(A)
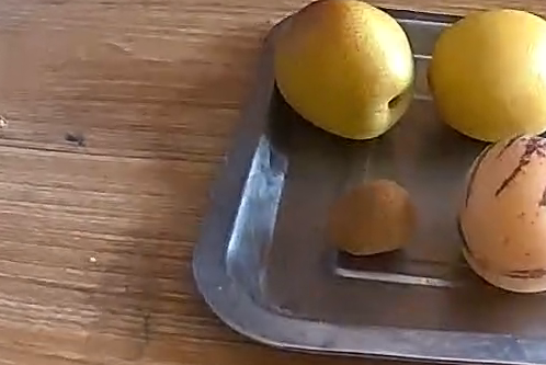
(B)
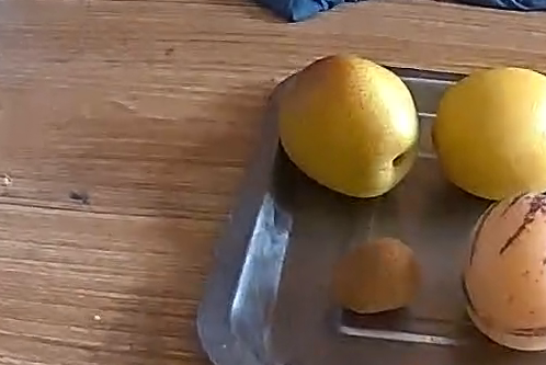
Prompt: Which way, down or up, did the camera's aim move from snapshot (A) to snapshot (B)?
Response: Up

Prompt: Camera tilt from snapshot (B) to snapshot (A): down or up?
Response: Down

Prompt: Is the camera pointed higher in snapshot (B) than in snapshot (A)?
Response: Yes

